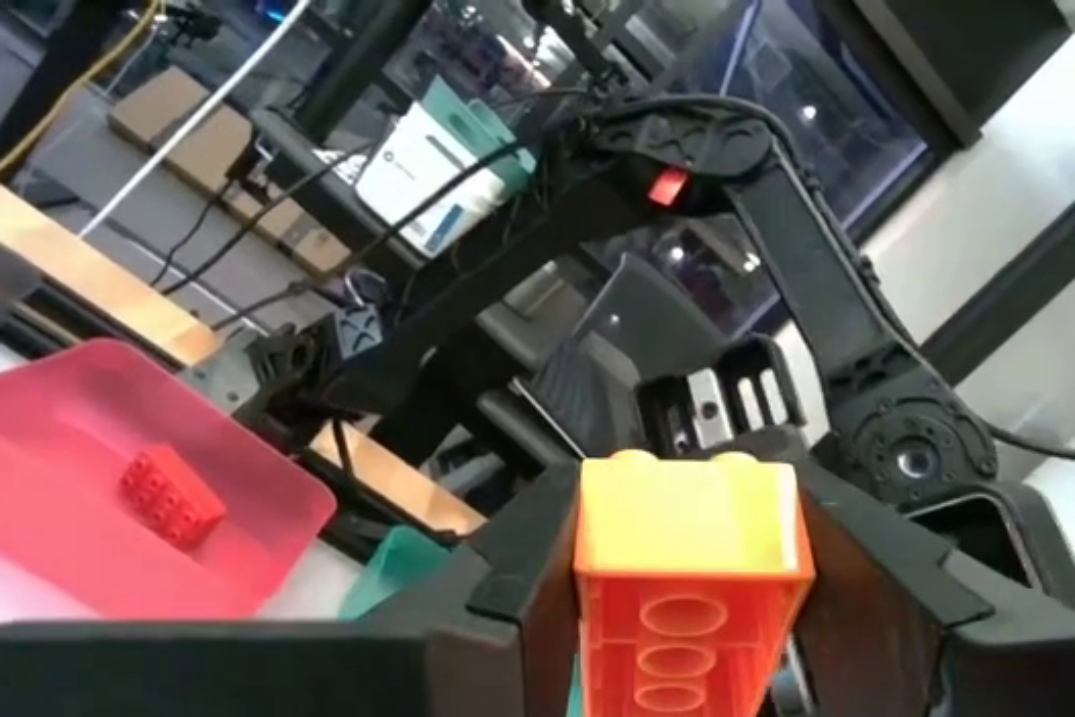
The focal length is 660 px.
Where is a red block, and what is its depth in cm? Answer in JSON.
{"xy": [172, 499], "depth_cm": 42.6}
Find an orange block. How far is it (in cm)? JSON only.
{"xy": [693, 564], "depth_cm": 8.3}
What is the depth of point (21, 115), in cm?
164.5
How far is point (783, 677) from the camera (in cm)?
19.9
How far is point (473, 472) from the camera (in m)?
0.861
